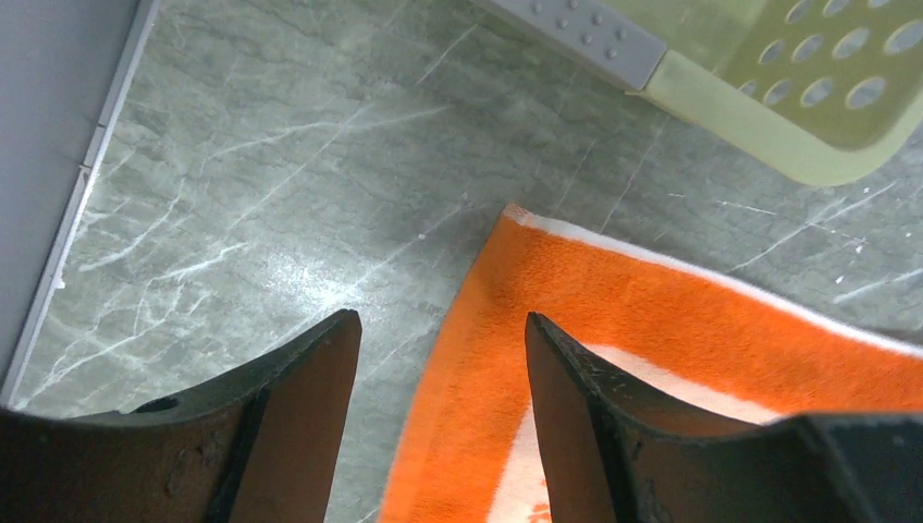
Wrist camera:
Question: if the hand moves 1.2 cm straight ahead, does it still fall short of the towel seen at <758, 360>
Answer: Yes.

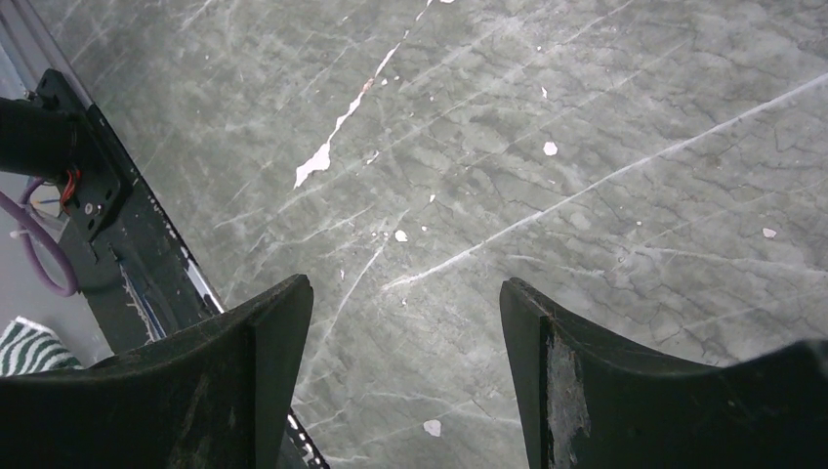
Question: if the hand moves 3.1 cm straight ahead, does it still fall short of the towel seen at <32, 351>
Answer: Yes.

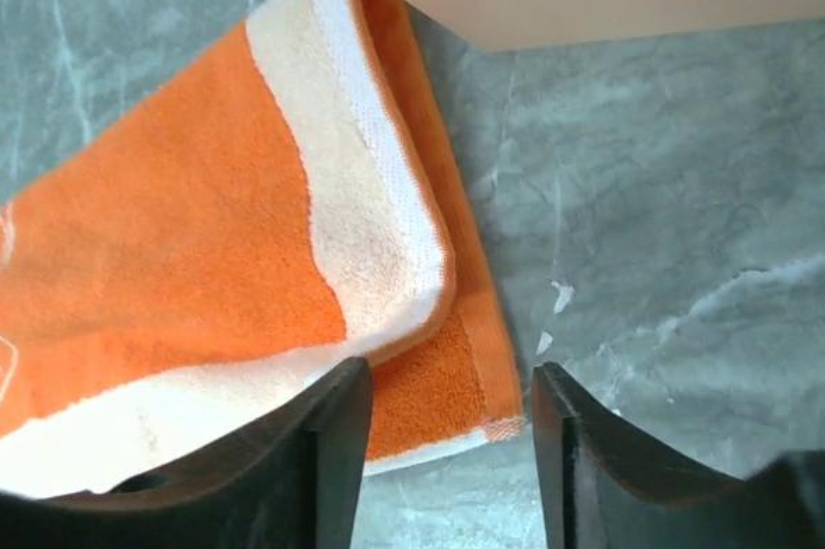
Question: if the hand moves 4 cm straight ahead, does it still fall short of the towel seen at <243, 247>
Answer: Yes.

